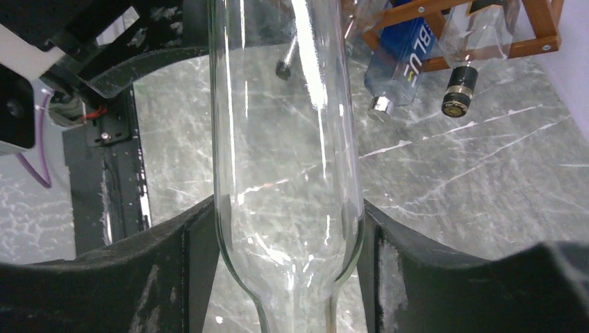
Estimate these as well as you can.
What's the left-right separation from the fingertips to the bottle seen at (479,29)? Reply in plain English. -> I need to move sideways to line up with the bottle seen at (479,29), and the move is 21 centimeters right.
What is the forward (approach-axis) distance from the jaw tips to the bottle seen at (479,29)? Reply in plain English. -> In the pointing direction, the distance still to close between the jaws and the bottle seen at (479,29) is 26 centimeters.
